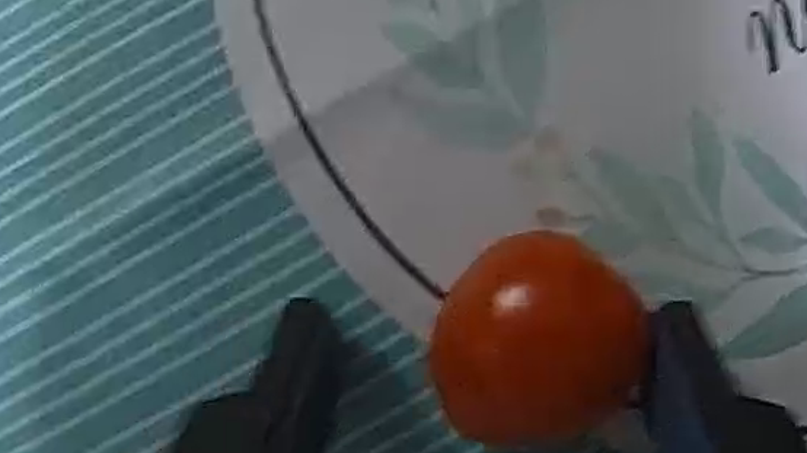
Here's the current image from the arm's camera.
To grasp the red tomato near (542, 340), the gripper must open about 1.1 inches.
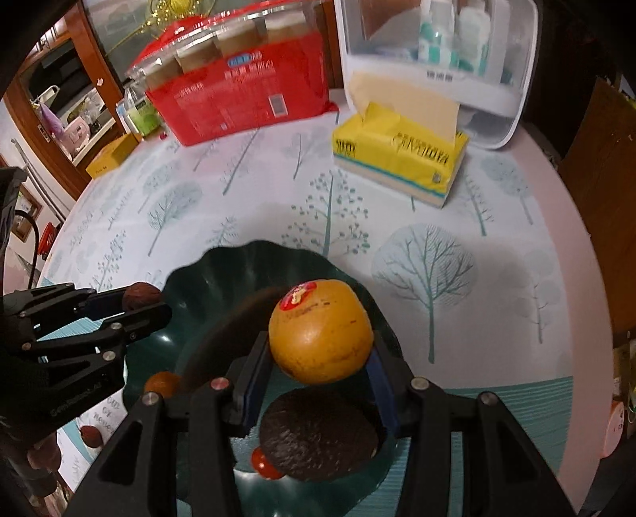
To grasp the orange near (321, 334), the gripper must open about 1.7 inches.
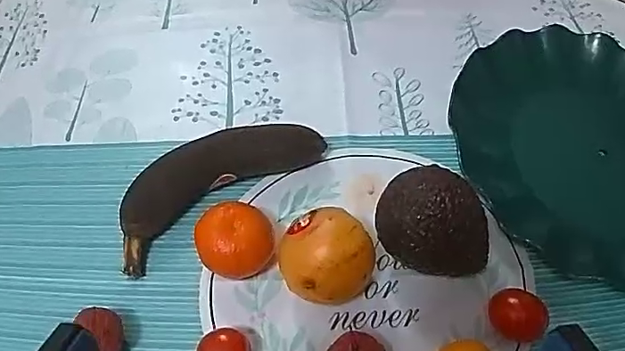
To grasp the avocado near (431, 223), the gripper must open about 2.5 inches.
